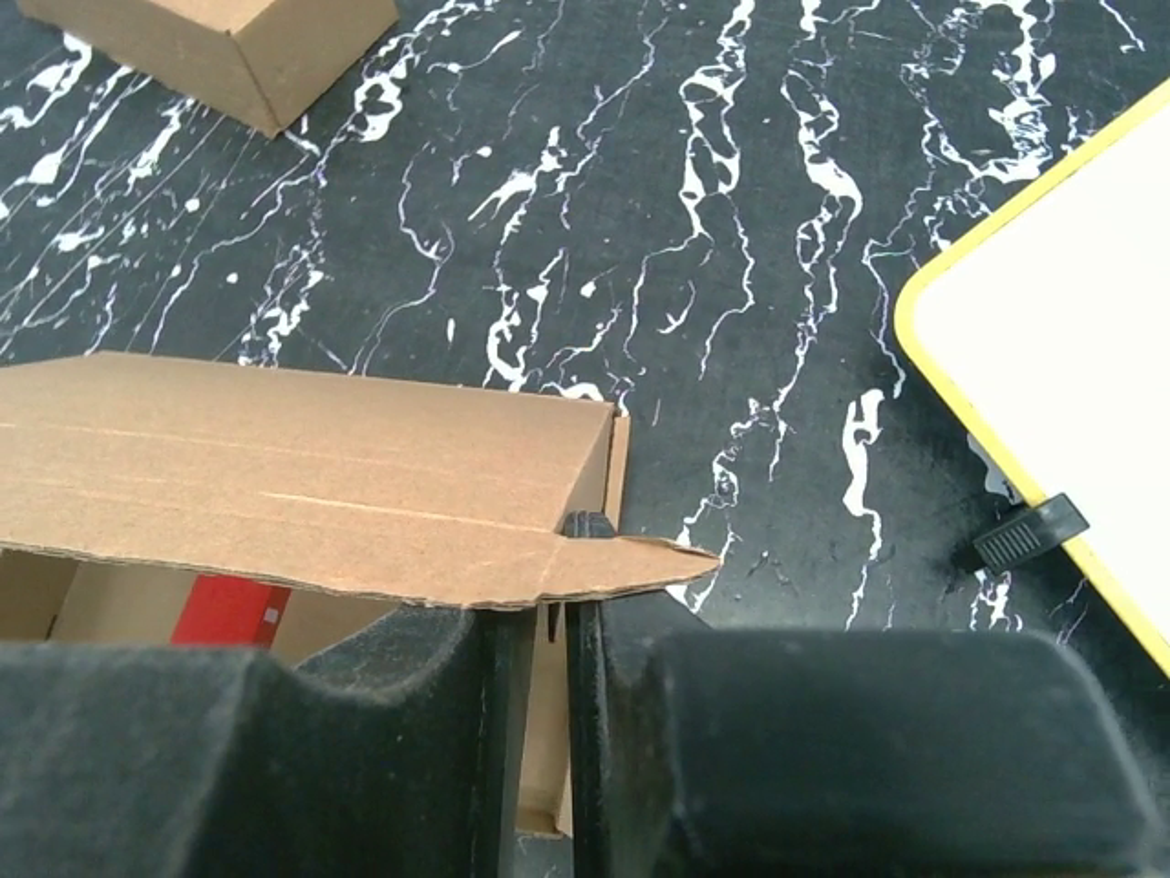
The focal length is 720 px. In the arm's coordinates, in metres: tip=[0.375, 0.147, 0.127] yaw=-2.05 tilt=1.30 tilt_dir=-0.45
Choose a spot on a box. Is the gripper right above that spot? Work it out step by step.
Box: pixel (258, 59)
Where the gripper would land: (547, 526)
Gap right in the image ≈ -0.136 m
Gap up in the image ≈ 0.234 m
Image right, in the arm's axes = (cos(yaw), sin(yaw)) = (cos(-2.05), sin(-2.05)) = (-0.461, -0.887)
Image up, in the arm's axes = (-sin(yaw), cos(yaw)) = (0.887, -0.461)
Move = gap right × image right + gap up × image up = -0.136 × (-0.461, -0.887) + 0.234 × (0.887, -0.461) = (0.270, 0.013) m
Target = tip + move = (0.375, 0.147) + (0.270, 0.013) = (0.645, 0.160) m
Length of the move = √(0.270² + 0.013²) = 0.270 m
Lined up (within 0.02 m)? 0.270 ≥ 0.02, so no
